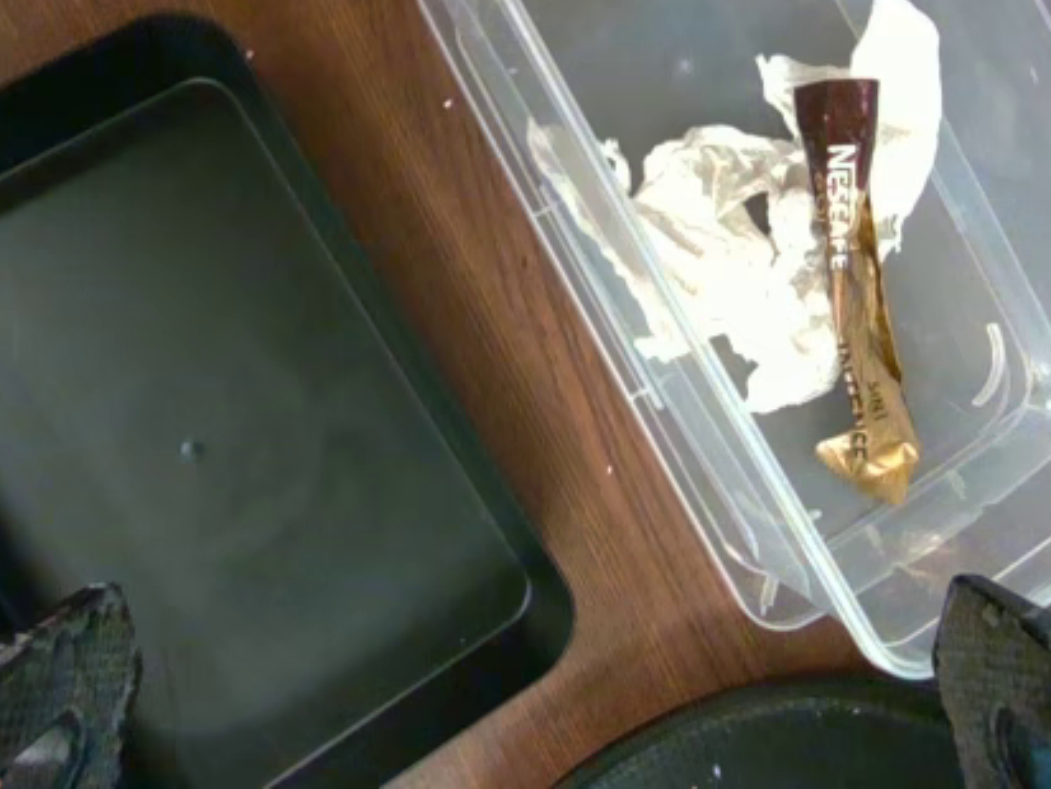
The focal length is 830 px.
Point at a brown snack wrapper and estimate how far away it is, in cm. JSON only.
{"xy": [874, 456], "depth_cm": 33.9}
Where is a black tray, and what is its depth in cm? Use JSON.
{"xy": [87, 377], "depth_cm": 30.9}
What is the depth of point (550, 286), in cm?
34.6
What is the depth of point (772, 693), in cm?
34.5
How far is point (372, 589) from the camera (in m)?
0.32
